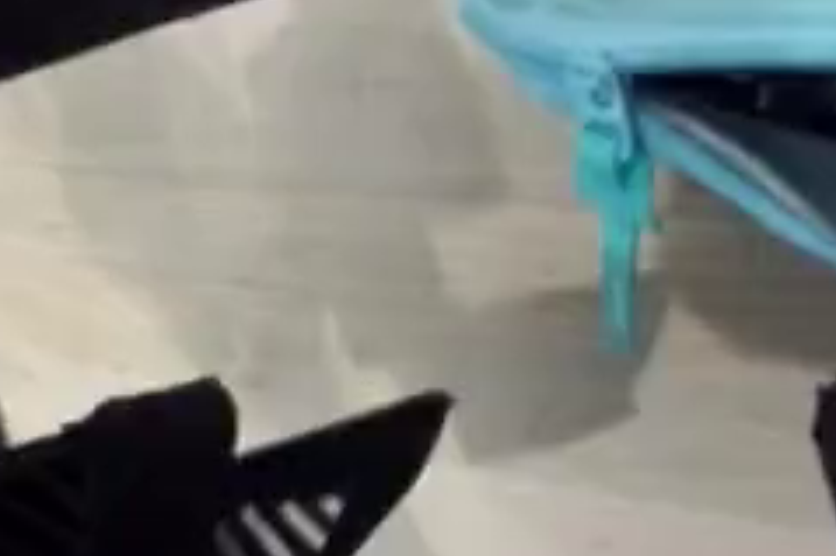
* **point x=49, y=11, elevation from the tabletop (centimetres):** 13.5
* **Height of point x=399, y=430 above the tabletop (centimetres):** 11.2
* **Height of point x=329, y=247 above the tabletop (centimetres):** 0.0
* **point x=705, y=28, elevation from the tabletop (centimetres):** 10.1
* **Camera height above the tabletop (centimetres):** 31.1
